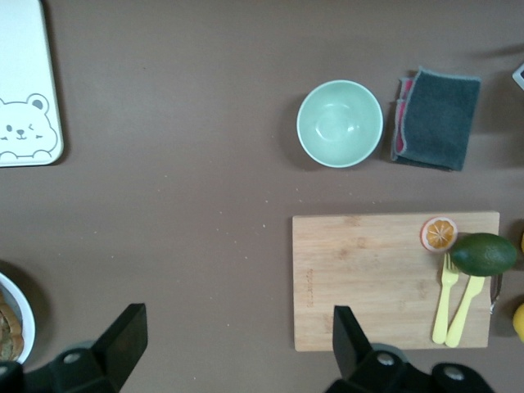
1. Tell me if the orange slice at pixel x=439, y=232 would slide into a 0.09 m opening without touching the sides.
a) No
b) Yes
b) Yes
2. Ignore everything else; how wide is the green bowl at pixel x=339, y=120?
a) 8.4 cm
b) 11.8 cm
b) 11.8 cm
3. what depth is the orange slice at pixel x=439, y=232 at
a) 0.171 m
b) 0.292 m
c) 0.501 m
c) 0.501 m
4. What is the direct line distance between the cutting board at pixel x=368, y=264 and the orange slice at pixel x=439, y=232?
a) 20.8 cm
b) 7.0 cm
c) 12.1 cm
c) 12.1 cm
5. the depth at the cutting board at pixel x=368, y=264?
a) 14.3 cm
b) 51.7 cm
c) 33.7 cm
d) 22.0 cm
b) 51.7 cm
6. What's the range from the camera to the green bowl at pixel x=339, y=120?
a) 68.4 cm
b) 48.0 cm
b) 48.0 cm
